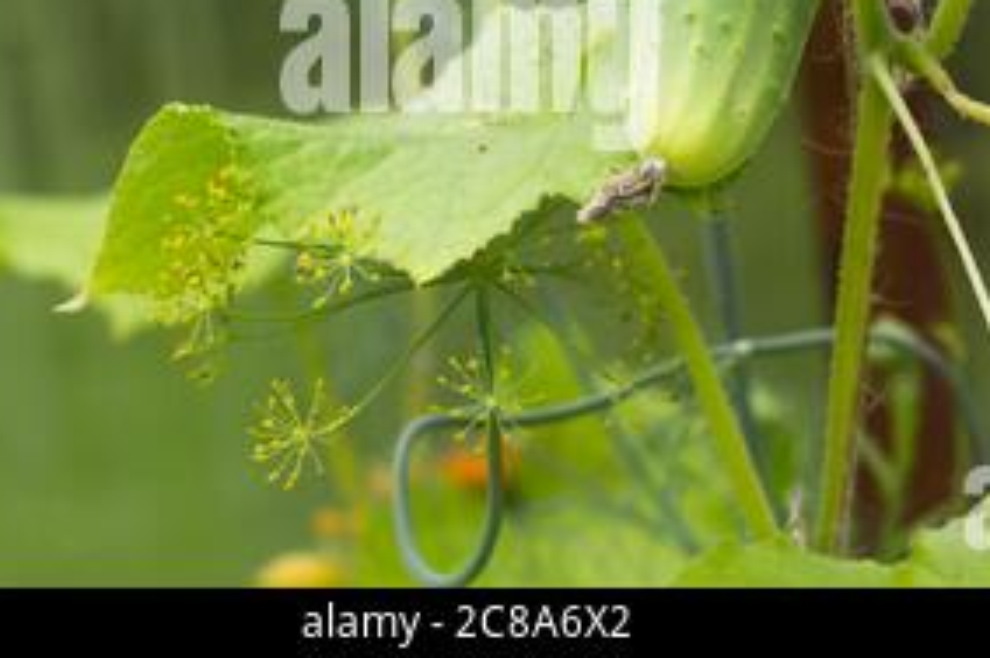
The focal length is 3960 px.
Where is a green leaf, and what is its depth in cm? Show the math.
Pixel: (358, 173)
Opposite edges: (99, 257), (610, 96)
Apparent size = √((610 − 99)² + (257 − 96)²) = 536 px
Real size ≈ 10.8 cm
Distance from the camera = focal length × real size / apparent size = 3960 × 10.8 / 536 = 79.8 cm
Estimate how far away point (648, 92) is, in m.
0.765
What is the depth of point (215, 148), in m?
0.801
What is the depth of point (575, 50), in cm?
85.4
